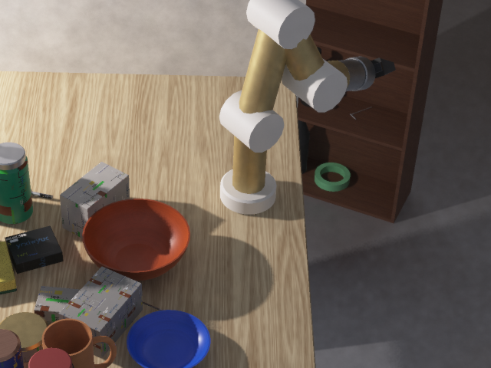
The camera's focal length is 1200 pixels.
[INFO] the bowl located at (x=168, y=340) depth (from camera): 1.95 meters
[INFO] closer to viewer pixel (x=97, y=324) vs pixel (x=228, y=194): pixel (x=97, y=324)
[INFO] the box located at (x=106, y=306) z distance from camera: 1.92 meters
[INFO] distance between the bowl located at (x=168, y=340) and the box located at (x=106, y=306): 0.12 meters
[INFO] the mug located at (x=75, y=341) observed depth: 1.87 meters
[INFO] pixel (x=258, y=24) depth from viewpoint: 2.00 meters
